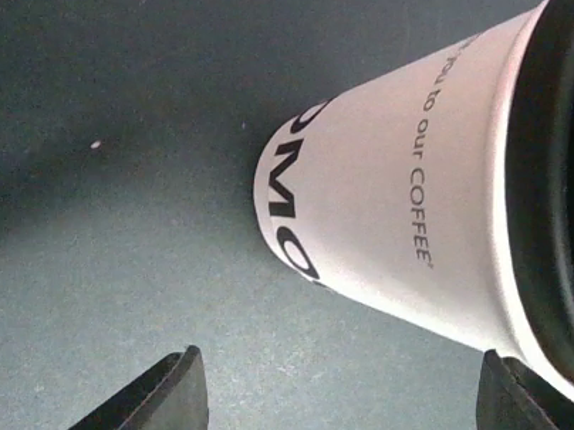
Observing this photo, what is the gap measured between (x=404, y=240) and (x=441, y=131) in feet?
0.080

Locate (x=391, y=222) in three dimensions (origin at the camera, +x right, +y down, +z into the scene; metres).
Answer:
(0.022, 0.001, 0.117)

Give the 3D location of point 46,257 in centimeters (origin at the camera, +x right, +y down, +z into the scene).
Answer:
(-6.5, 1.1, 15.9)

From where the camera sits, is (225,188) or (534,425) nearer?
(534,425)

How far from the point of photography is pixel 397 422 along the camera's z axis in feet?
0.729

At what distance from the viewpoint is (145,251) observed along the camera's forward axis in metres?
0.172

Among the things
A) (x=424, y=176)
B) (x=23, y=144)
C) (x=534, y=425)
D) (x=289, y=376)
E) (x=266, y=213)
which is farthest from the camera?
(x=289, y=376)

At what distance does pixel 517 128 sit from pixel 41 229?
12.7 cm

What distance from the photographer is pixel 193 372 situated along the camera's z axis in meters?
0.091

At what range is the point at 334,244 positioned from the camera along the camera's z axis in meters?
0.142

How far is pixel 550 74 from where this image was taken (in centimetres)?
8.4

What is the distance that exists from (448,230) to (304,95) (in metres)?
0.111

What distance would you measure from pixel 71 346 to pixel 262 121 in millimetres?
90

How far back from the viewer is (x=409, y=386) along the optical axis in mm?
226

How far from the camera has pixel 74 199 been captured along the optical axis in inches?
6.37

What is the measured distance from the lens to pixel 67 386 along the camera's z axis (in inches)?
6.37

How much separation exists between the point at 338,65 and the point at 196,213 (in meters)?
0.078

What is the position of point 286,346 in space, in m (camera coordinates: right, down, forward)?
(0.000, 0.046, 0.197)

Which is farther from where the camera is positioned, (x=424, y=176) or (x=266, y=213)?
(x=266, y=213)

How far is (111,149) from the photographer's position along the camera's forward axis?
0.167 m

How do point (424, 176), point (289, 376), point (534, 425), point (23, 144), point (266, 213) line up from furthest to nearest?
point (289, 376) → point (266, 213) → point (23, 144) → point (424, 176) → point (534, 425)

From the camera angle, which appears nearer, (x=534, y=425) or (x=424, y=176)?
(x=534, y=425)

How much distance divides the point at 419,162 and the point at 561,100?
0.031 metres
